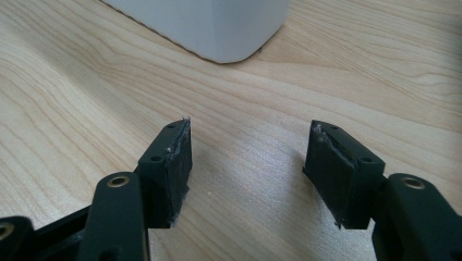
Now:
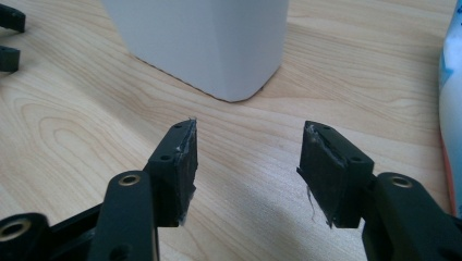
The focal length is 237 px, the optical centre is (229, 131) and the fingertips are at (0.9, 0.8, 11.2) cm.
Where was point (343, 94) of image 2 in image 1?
[360, 63]
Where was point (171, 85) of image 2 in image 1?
[143, 37]
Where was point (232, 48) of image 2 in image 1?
out of view
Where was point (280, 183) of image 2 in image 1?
[281, 171]
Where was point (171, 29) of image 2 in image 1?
out of view
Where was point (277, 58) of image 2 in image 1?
[280, 16]
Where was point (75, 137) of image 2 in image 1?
[4, 97]
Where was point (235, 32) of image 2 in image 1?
out of view
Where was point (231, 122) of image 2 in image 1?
[219, 89]
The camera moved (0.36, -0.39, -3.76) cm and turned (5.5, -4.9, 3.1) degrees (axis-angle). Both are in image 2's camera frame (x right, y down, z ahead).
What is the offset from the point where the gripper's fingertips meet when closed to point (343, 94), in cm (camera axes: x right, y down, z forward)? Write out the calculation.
Match in image 1: (360, 63)
Lens distortion: small
Corrected for the turn = (360, 63) rotated by (-5.5, 4.9, -3.1) degrees = (381, 77)
Disparity in x = 381 - 343 = 38 px
Pixels from centre = 381 - 229 = 152 px
Depth = (focal length · move right - pixels from centre · move ahead) / disparity = (237 · 0.36 - 152 · (-3.76)) / 38 = (85.32 - (-571.52)) / 38 = 656.84 / 38 = 17.3 cm
Right of the camera = (x - centre x) · depth / focal length = (343 - 229) · 17.3 / 237 = 8.3 cm
Down from the camera = (y - centre y) · depth / focal length = (94 - 131) · 17.3 / 237 = -2.7 cm
From the fingertips = (right, down, depth) - fingertips = (8.3, -2.7, 17.3) - (0.9, 0.8, 11.2) = (7.4, -3.5, 6.1) cm
Between the fingers? no
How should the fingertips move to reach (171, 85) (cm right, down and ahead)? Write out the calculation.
Match in image 1: (143, 37)
Lens distortion: small
Corrected for the turn = (143, 37) rotated by (-5.5, 4.9, -3.1) degrees = (164, 68)
Disparity in y = 68 - 85 = -17 px
Pixels from centre = 68 - 131 = -63 px
Depth = (focal length · move down - pixels from centre · move ahead) / disparity = (237 · (-0.39) - (-63) · (-3.76)) / (-17) = (-92.43 - 236.88) / (-17) = -329.31 / (-17) = 19.4 cm
Right of the camera = (x - centre x) · depth / focal length = (171 - 229) · 19.4 / 237 = -4.7 cm
Down from the camera = (y - centre y) · depth / focal length = (85 - 131) · 19.4 / 237 = -3.8 cm
From the fingertips = (right, down, depth) - fingertips = (-4.7, -3.8, 19.4) - (0.9, 0.8, 11.2) = (-5.6, -4.6, 8.2) cm
Between the fingers? no
